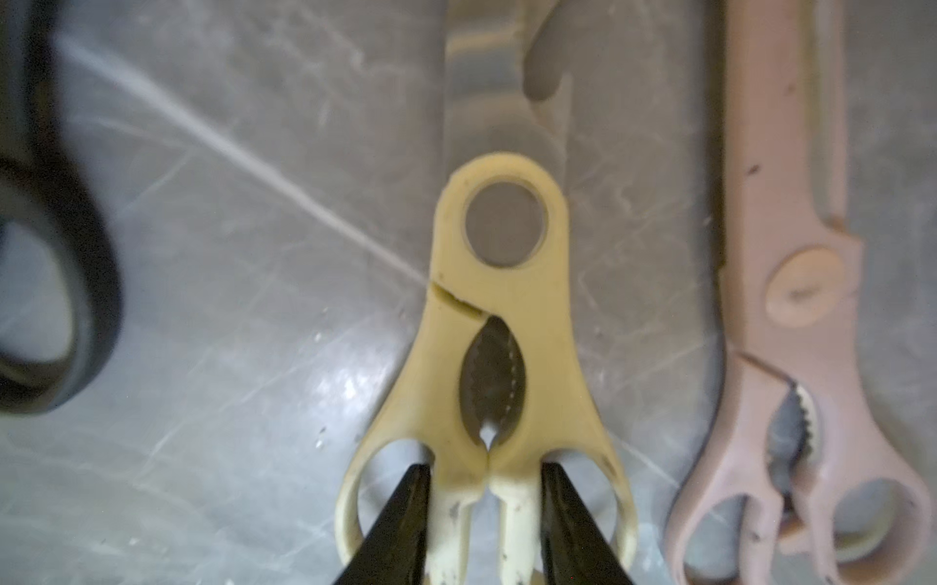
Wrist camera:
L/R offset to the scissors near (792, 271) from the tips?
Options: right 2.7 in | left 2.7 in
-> right 2.7 in
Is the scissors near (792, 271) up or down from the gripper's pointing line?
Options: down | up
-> up
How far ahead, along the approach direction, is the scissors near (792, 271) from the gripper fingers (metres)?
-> 0.005 m
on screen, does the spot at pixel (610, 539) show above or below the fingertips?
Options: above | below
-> below
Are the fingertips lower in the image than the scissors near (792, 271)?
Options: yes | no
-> yes
